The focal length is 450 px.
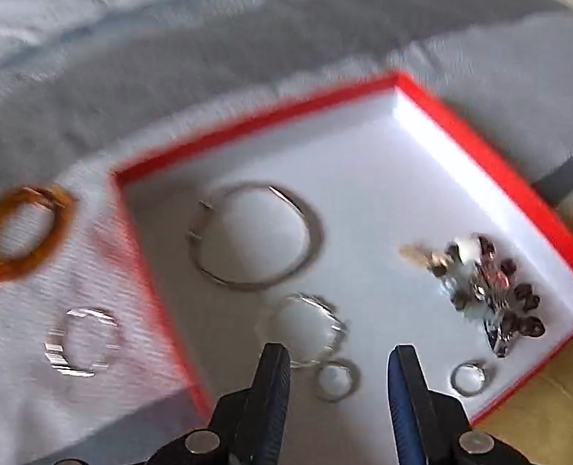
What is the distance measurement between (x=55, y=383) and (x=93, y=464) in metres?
0.047

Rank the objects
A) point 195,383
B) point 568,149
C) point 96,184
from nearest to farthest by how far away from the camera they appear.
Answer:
point 195,383 < point 96,184 < point 568,149

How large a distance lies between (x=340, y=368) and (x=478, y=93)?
272mm

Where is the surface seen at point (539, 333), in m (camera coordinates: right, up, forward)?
(0.137, -0.055, 0.213)

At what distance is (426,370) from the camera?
20.9 cm

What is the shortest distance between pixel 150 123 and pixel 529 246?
27.7cm

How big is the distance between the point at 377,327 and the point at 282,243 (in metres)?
0.071

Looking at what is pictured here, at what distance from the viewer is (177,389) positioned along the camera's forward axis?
0.202 metres

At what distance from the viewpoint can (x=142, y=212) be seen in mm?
262

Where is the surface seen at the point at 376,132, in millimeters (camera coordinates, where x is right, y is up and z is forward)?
(63, 71, 309)

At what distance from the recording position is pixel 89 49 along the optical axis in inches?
15.89

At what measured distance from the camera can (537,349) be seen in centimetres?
21.0

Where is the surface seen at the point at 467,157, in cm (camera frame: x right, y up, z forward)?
(11.4, 4.9, 26.7)

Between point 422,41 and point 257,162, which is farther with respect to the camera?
point 422,41

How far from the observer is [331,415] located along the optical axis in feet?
0.645

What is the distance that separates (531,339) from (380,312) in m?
0.087

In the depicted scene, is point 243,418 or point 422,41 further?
point 422,41

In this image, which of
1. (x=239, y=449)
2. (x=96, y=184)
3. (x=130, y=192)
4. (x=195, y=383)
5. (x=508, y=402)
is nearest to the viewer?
(x=239, y=449)

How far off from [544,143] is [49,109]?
0.414 meters

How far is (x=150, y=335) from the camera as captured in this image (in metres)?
0.219

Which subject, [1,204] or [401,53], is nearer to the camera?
[1,204]

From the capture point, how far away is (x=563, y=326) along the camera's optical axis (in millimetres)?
217

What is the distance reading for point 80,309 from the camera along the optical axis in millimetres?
227
